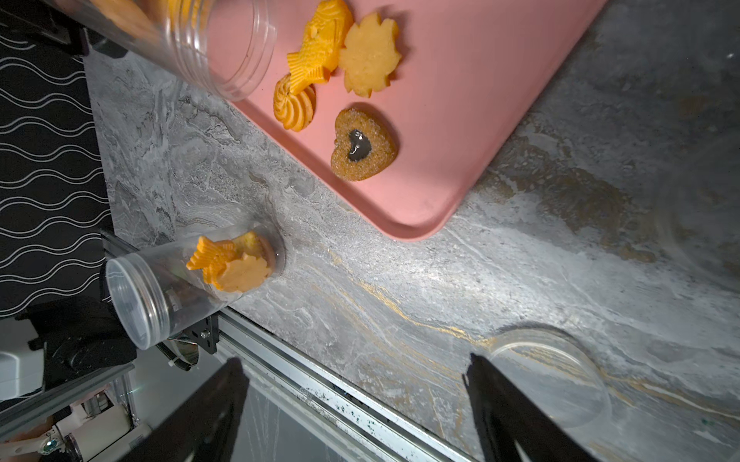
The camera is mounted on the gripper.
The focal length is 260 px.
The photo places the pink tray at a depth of 0.14 m.
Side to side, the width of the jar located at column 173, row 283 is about 0.06 m.
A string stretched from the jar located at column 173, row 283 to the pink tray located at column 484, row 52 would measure 0.25 m.
